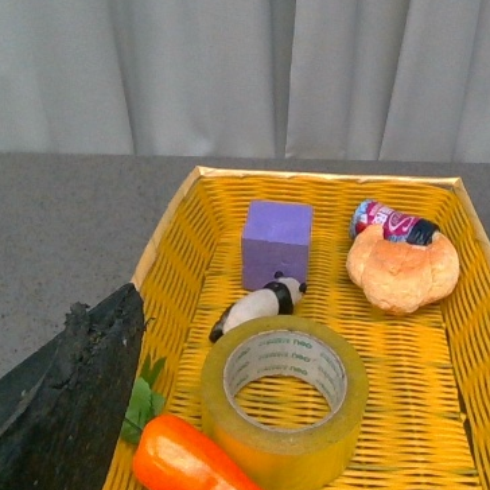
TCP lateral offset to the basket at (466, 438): right by 10.0 cm
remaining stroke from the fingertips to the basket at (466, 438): 16.7 cm
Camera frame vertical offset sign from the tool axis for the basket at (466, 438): down
